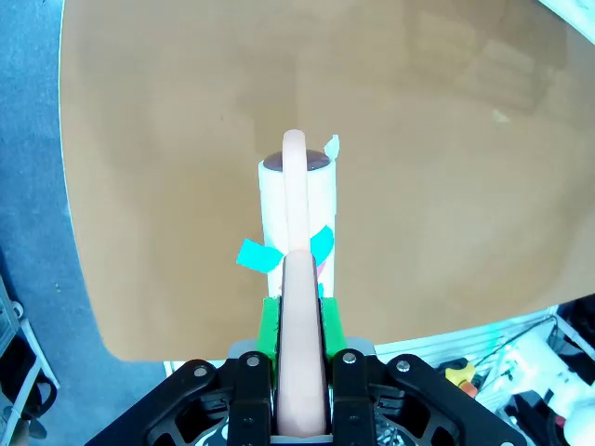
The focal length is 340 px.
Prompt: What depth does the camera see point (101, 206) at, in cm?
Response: ~35.5 centimeters.

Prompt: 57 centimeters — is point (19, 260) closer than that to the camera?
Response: No.

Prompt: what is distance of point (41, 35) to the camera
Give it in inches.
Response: ~31.2 inches.

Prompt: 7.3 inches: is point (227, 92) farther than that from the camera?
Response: Yes.

